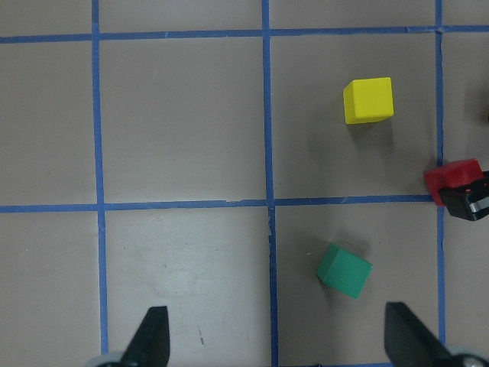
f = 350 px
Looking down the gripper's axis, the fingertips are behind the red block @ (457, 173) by 29.1 cm.
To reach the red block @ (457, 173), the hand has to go right.
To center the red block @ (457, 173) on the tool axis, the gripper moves 25.4 cm right and 4.1 cm up.
